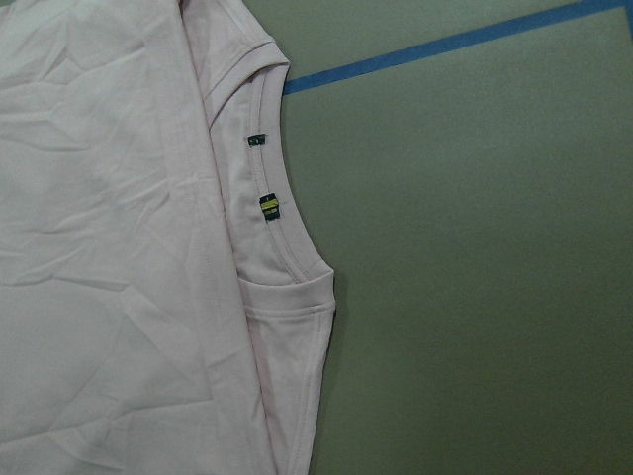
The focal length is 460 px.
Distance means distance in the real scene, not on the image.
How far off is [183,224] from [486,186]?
8.09 inches

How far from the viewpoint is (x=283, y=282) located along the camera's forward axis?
30.4cm

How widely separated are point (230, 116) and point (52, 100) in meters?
0.169

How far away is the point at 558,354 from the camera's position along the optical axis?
250 mm

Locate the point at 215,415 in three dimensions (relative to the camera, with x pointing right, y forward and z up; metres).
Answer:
(-0.068, 0.302, -0.118)

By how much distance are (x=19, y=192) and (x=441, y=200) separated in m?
0.338

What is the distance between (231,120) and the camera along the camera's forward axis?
331 mm

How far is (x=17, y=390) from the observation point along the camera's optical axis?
1.154 ft

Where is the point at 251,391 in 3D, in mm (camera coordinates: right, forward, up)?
(-43, 296, -100)

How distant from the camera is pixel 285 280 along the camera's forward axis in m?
0.303

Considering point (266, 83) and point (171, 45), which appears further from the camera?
point (171, 45)

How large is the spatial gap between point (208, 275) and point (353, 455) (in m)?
0.148

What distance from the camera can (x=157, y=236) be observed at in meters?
0.335

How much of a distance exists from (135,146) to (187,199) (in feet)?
0.218

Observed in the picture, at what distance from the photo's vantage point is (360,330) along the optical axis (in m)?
0.284

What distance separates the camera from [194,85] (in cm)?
34.0

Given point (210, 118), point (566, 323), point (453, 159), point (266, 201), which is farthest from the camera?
point (210, 118)

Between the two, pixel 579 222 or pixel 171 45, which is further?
pixel 171 45

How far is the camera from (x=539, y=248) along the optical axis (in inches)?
10.28

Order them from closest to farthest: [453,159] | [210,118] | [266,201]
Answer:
[453,159] < [266,201] < [210,118]

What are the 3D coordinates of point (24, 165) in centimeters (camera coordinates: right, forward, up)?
(-24.5, 38.0, 5.9)

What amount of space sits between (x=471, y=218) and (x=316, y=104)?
0.424ft
